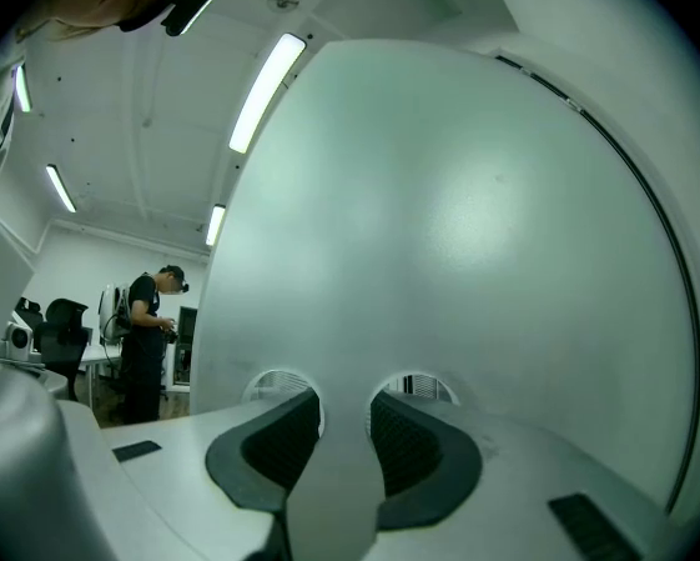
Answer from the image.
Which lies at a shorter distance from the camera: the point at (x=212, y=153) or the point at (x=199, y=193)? point at (x=212, y=153)
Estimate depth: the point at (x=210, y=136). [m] 1.82
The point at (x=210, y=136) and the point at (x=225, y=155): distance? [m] 0.34
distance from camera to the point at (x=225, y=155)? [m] 2.12
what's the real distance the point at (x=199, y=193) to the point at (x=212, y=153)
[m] 0.86
